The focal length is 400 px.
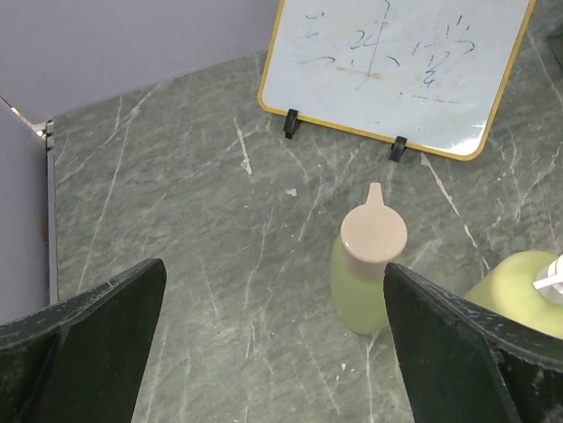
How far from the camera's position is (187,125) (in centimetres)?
59.6

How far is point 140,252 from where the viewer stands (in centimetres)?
50.8

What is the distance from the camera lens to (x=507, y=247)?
0.46 metres

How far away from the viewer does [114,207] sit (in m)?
0.54

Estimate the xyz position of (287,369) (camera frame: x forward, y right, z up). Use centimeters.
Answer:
(42.4, 0.6, -17.0)

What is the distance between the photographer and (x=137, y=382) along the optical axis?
0.12m

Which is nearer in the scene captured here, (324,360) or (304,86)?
(324,360)

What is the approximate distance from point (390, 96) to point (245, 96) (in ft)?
0.72

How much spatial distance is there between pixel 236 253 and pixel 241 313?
7.5cm

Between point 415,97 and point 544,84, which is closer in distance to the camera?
point 415,97

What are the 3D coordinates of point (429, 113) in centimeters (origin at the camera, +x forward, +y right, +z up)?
(49.7, 18.4, 12.2)

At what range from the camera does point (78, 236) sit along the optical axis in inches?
20.83

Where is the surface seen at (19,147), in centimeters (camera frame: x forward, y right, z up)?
(58.9, -39.3, 9.5)

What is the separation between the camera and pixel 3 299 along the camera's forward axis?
17.71 inches

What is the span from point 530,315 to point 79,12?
2.005ft

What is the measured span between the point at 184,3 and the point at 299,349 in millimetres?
479

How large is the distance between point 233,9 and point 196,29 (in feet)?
0.20

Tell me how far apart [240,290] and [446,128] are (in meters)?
0.32

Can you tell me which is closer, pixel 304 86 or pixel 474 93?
pixel 474 93

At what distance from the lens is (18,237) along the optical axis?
51.6 centimetres

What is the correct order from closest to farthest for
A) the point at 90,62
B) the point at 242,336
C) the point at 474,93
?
the point at 242,336
the point at 474,93
the point at 90,62

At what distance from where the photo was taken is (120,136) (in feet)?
1.97

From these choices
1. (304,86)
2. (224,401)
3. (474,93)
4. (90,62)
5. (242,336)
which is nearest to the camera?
(224,401)
